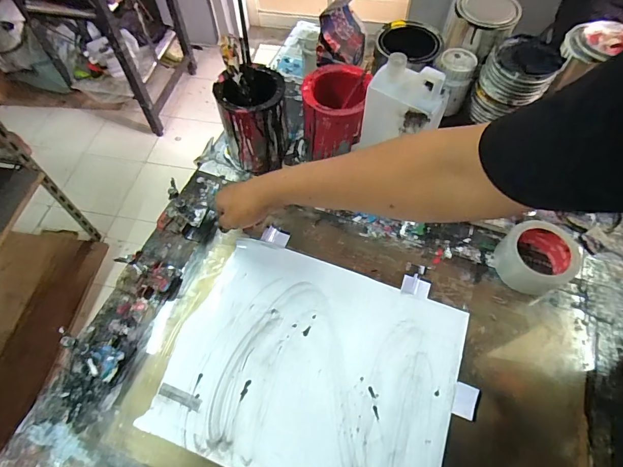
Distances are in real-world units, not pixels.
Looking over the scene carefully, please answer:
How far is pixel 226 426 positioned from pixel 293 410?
0.284 feet

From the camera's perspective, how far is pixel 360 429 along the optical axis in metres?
0.481

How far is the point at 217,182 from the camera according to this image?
2.208 feet

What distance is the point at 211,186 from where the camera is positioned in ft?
2.198

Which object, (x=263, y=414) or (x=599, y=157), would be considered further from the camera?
(x=599, y=157)

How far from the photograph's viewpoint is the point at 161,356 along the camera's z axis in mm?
531

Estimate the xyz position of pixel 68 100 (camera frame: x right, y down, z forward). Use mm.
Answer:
(-1313, -722, 2049)

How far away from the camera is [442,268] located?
591mm

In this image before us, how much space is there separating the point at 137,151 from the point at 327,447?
1.779 m

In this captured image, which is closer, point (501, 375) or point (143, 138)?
point (501, 375)

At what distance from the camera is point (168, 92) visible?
201.9 cm

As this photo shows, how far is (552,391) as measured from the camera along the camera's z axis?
0.512 meters

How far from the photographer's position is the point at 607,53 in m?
0.597

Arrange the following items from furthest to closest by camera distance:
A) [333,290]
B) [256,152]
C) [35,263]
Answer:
[35,263], [256,152], [333,290]

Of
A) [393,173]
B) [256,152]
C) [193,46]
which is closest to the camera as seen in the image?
[393,173]

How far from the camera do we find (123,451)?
472 mm

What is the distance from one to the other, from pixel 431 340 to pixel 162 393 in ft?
1.226

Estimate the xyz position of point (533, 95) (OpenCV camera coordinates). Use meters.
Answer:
(0.363, -0.226, 0.618)

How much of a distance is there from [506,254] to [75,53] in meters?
2.008

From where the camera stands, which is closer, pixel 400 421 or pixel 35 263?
pixel 400 421

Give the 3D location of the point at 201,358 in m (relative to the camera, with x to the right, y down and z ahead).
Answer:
(-0.153, 0.174, 0.527)

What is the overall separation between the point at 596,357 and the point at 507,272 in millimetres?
157

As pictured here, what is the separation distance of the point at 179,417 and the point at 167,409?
20 mm
